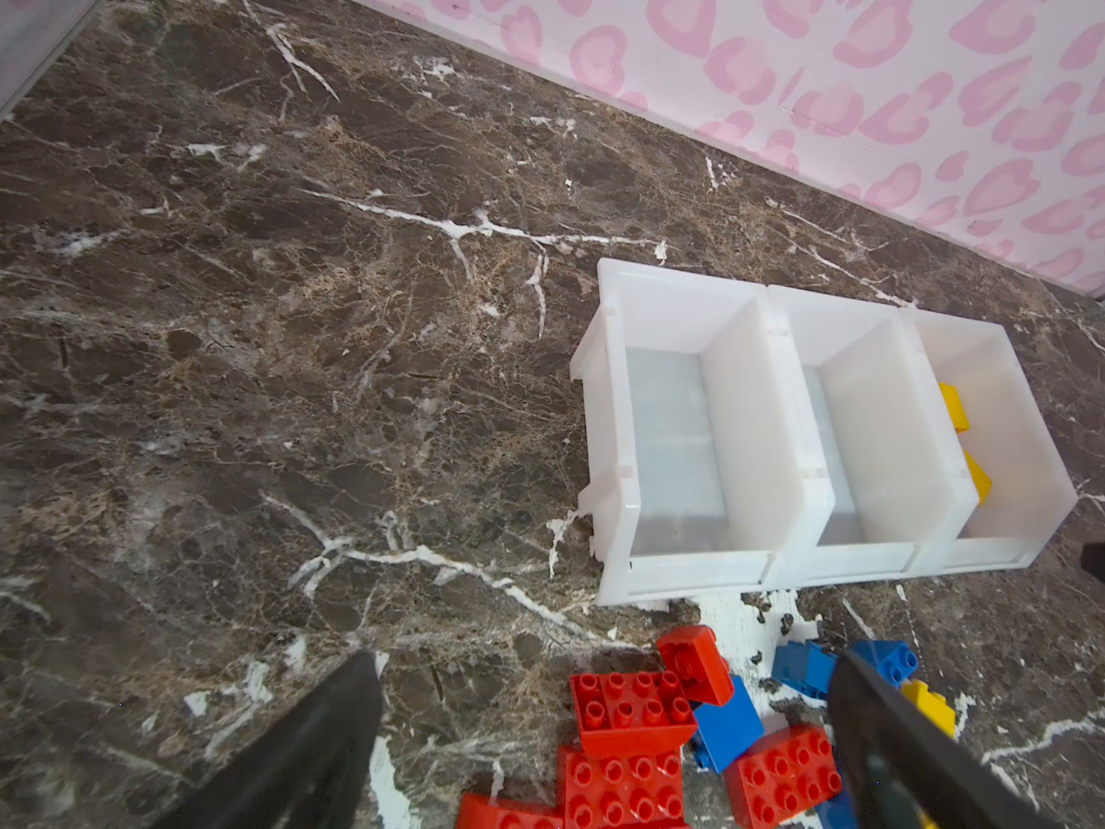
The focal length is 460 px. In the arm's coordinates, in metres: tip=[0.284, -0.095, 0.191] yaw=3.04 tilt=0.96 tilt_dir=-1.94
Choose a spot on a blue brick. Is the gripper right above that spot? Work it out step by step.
Blue brick: at (886, 654)
Spot straight below the gripper: (486, 660)
Gap right in the picture ~ 0.241 m
Gap up in the picture ~ 0.000 m
Picture right, in the arm's axes = (cos(yaw), sin(yaw)) = (cos(3.04), sin(3.04)) = (-0.995, 0.101)
Picture up, in the arm's axes = (-sin(yaw), cos(yaw)) = (-0.101, -0.995)
Move = gap right * picture right + gap up * picture up = 0.241 * (-0.995, 0.101) + 0.000 * (-0.101, -0.995) = (-0.240, 0.024) m
Target = tip + move = (0.284, -0.095) + (-0.240, 0.024) = (0.044, -0.071) m
Length of the move = sqrt((-0.240)**2 + 0.024**2) = 0.241 m
Lined up (within 0.02 m)? 0.241 >= 0.02, so no
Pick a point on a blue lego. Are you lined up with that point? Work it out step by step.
Blue lego: at (729, 723)
Spot straight below the gripper: (486, 660)
Gap right in the picture ~ 0.137 m
Gap up in the picture ~ -0.031 m
Picture right, in the arm's axes = (cos(yaw), sin(yaw)) = (cos(3.04), sin(3.04)) = (-0.995, 0.101)
Picture up, in the arm's axes = (-sin(yaw), cos(yaw)) = (-0.101, -0.995)
Move = gap right * picture right + gap up * picture up = 0.137 * (-0.995, 0.101) + (-0.031) * (-0.101, -0.995) = (-0.133, 0.045) m
Target = tip + move = (0.284, -0.095) + (-0.133, 0.045) = (0.151, -0.050) m
Length of the move = sqrt((-0.133)**2 + 0.045**2) = 0.140 m
Lined up (within 0.02 m)? 0.140 >= 0.02, so no
